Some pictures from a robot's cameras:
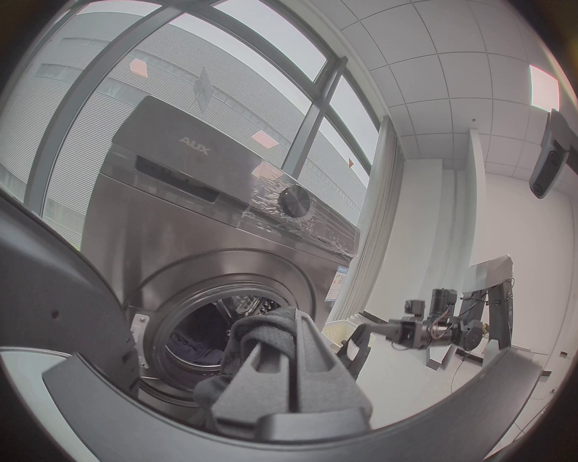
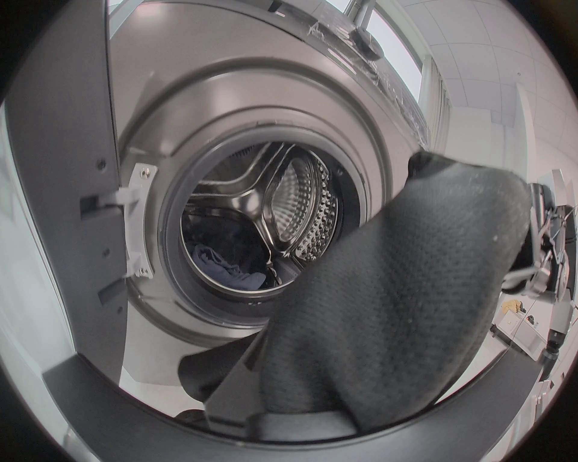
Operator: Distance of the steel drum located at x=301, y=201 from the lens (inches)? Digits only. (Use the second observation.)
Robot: 21.5
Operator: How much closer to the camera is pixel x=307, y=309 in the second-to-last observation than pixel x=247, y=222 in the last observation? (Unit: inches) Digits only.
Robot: 3.7
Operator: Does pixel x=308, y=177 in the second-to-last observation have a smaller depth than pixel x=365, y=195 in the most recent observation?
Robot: no
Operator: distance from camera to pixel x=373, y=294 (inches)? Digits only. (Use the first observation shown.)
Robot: 86.6
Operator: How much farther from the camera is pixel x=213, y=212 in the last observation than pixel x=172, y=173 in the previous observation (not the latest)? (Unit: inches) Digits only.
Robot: 10.4
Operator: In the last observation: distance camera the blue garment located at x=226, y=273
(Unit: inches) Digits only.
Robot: 12.8
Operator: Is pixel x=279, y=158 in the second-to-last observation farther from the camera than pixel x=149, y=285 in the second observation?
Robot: yes
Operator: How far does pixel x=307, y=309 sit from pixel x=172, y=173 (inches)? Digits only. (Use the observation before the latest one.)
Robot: 15.9
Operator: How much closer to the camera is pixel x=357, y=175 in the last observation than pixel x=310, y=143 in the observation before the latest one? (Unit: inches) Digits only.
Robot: 34.8
